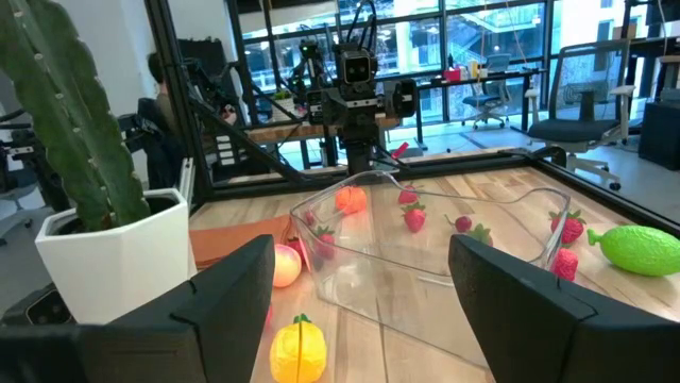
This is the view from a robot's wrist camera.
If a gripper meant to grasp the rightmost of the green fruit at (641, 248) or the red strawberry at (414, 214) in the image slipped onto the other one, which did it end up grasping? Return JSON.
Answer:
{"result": "the red strawberry"}
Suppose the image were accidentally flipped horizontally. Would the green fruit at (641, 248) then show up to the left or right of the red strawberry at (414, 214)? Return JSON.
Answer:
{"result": "left"}
